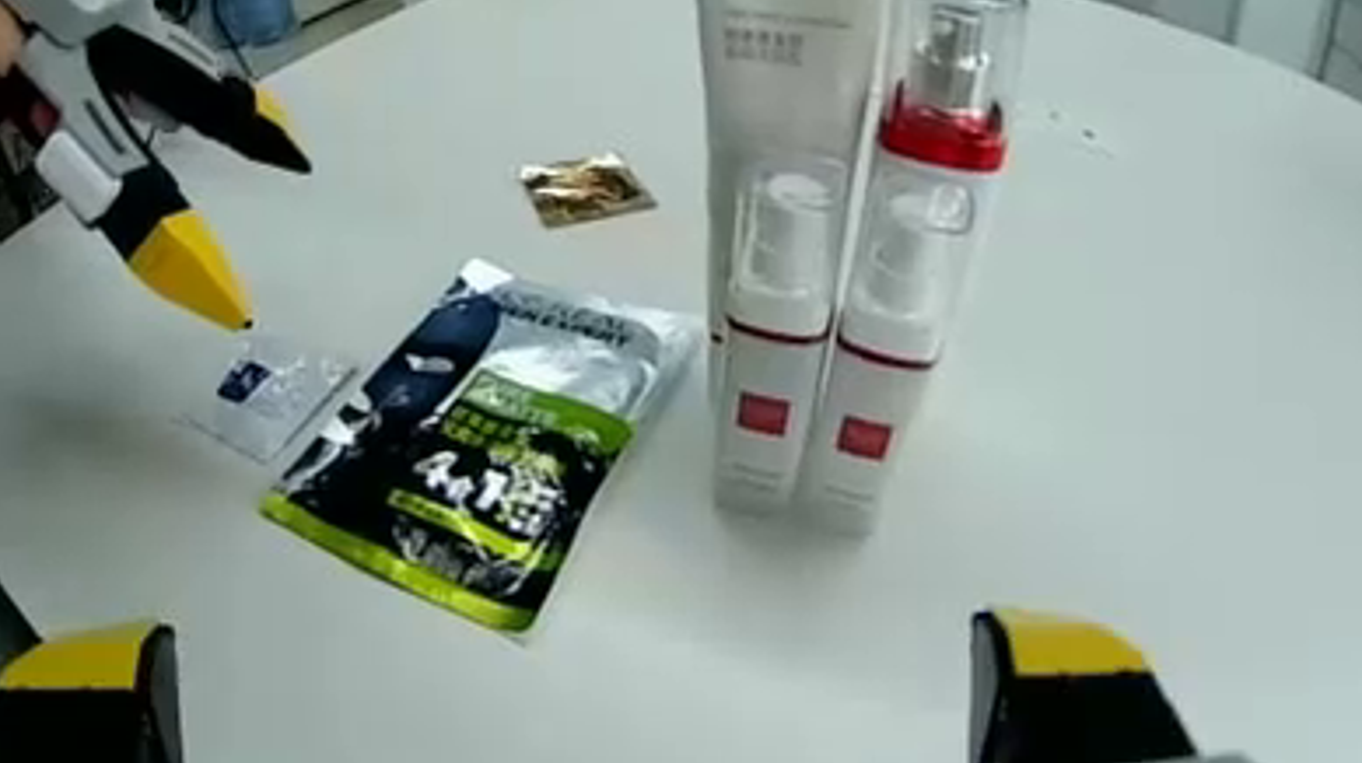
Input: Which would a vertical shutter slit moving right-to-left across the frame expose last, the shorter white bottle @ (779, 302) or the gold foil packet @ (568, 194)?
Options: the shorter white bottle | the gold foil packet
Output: the gold foil packet
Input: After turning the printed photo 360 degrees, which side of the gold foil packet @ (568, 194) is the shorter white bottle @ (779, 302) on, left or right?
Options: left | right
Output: right
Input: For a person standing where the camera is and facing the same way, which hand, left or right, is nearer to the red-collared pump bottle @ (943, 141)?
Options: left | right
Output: right
